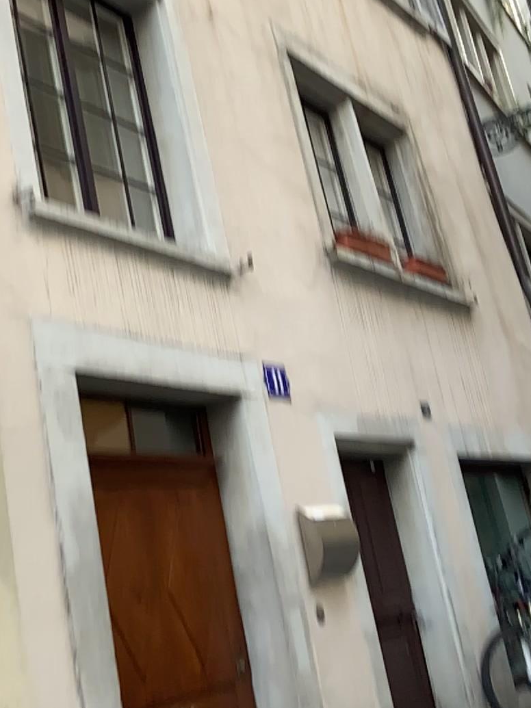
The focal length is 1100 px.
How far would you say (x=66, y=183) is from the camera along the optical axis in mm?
4388

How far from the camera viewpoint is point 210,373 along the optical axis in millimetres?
4593

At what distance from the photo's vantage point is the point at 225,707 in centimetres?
442

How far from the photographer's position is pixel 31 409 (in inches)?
140

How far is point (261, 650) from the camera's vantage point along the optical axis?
15.0 feet

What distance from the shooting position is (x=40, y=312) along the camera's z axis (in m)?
3.76

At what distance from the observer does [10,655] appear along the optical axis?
322cm

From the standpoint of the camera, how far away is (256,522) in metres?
4.68

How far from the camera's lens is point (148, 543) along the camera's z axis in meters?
4.27
